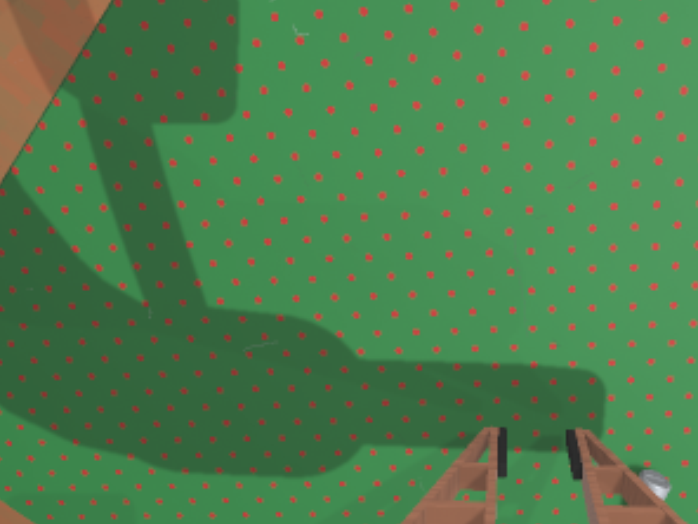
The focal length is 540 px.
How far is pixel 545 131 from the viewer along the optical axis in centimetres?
13.6

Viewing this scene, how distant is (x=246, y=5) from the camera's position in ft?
0.505

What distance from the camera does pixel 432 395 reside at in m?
0.163

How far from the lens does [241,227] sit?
16.9cm

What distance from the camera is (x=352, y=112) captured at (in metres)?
0.151

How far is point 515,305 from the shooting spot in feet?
0.489

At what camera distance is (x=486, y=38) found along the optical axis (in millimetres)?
136
